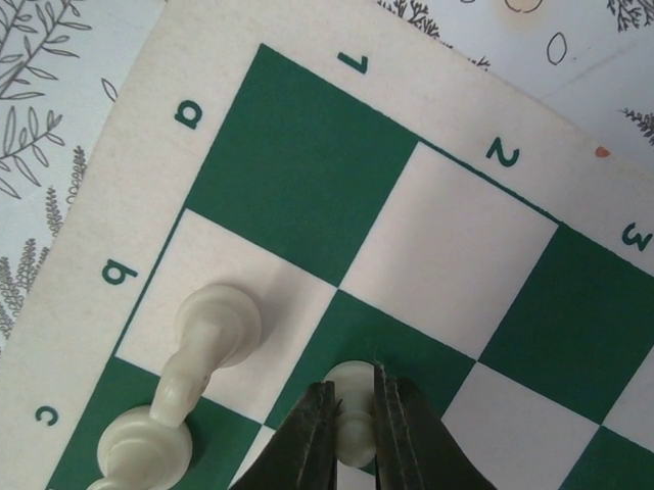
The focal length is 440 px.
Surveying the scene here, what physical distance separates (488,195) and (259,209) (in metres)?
0.050

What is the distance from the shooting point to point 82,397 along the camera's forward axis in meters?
0.101

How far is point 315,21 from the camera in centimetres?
8.9

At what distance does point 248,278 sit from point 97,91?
49mm

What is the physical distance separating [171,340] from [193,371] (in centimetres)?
3.1

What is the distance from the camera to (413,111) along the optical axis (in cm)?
9.1

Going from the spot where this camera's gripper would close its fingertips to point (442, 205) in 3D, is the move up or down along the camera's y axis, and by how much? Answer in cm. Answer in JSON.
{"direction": "up", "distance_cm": 4.3}

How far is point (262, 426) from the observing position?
10.3cm

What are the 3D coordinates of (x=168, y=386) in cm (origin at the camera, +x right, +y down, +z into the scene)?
(-2.5, 2.2, 6.9)

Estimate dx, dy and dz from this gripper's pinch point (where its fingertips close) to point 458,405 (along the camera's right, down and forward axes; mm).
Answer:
(23, 3, 7)

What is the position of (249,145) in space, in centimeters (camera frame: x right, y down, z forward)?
(-1.6, -2.1, 9.3)

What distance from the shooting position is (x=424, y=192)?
0.308ft

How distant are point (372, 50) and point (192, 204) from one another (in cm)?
4.9

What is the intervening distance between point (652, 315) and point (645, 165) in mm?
35

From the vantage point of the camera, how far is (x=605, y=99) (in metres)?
0.092

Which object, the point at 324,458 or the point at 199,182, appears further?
the point at 199,182

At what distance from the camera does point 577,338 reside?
0.099 m

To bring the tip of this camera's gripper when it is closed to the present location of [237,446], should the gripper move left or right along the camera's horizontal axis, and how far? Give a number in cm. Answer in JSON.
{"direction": "left", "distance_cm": 2.9}

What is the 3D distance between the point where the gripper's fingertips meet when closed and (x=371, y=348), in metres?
0.012

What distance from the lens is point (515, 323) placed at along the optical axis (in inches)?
3.88

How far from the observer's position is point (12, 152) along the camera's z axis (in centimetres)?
9.4

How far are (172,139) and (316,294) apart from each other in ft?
0.146

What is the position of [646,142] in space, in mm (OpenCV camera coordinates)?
(72, -23, 93)
